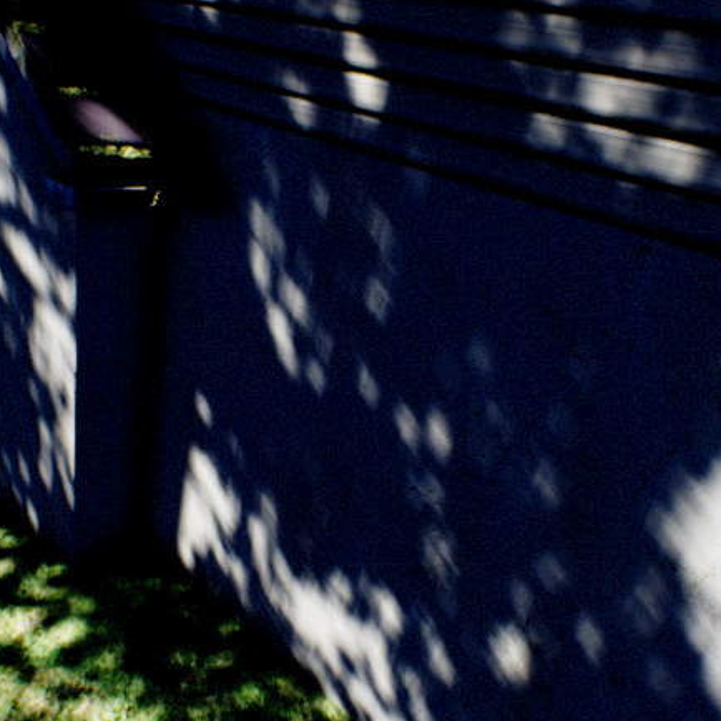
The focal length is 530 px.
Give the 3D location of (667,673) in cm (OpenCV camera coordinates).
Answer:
(134, 137, 246)

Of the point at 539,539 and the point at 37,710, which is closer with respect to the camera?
the point at 539,539

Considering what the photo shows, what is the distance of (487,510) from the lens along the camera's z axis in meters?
2.71

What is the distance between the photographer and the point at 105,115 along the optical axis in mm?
2601

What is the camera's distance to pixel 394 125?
242 centimetres

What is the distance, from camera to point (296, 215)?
2.84m

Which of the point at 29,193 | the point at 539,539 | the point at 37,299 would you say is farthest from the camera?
the point at 37,299

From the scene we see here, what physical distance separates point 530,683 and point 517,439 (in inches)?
53.2

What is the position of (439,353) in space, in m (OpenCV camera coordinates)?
(0.38, -0.04, 2.61)

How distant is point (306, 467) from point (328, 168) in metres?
1.77

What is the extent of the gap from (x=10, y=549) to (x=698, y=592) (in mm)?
4588

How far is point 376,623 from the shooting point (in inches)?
132

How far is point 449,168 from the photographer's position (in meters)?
2.34

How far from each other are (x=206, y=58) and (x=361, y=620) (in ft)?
11.4

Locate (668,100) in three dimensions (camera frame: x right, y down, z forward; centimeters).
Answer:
(108, -92, 188)

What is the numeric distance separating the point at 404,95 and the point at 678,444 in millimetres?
1863

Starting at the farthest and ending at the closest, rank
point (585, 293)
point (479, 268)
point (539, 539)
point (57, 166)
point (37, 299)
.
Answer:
point (37, 299)
point (57, 166)
point (539, 539)
point (479, 268)
point (585, 293)

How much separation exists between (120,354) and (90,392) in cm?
31

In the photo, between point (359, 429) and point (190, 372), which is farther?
point (190, 372)

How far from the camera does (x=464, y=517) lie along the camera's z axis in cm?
280

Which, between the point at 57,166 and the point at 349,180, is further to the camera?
the point at 57,166

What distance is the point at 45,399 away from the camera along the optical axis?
364 centimetres

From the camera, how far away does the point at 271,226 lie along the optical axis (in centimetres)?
295
